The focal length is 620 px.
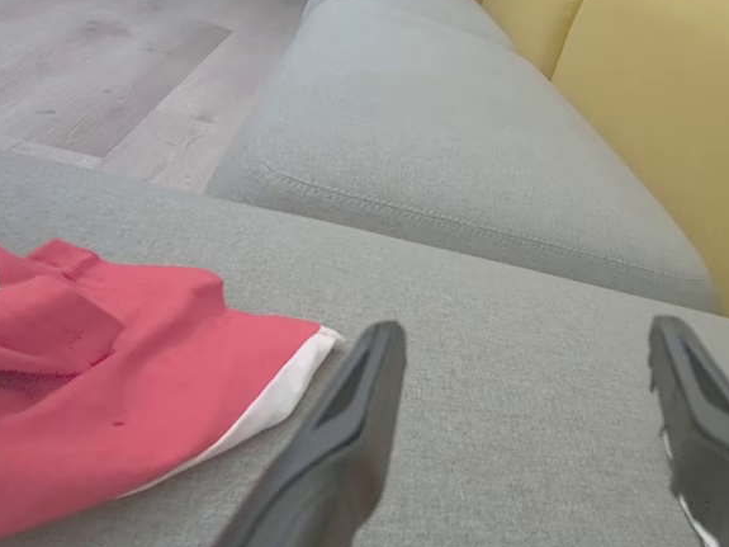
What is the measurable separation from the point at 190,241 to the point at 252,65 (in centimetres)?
181.4

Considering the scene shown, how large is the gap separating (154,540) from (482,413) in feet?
0.467

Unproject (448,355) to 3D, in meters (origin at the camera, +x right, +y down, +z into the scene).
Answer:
(0.043, 0.043, 0.324)

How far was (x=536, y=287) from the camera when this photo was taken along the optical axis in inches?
17.18

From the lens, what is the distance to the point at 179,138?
143.7 cm

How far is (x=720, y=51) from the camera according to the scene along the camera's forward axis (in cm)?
83.3

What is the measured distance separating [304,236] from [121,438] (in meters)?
0.220

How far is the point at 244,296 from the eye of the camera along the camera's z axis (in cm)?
33.7

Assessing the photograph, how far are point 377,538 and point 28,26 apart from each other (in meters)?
1.914

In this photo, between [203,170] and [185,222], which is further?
[203,170]

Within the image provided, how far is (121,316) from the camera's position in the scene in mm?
283

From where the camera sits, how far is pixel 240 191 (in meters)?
0.616

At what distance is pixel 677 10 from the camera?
997 millimetres

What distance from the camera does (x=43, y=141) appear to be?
1.269 m

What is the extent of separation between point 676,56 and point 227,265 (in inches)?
35.86

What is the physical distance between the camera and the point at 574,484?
25.9 cm

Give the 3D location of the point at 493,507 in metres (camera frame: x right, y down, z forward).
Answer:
(0.051, 0.094, 0.243)

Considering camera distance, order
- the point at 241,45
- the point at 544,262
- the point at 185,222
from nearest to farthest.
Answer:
the point at 185,222, the point at 544,262, the point at 241,45

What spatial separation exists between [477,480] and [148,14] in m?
2.276

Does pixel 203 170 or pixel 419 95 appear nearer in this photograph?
pixel 419 95

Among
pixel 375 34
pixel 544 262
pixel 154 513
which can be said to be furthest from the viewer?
pixel 375 34

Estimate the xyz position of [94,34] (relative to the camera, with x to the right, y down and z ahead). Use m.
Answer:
(-0.707, -0.641, 1.881)

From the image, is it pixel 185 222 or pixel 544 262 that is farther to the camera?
pixel 544 262
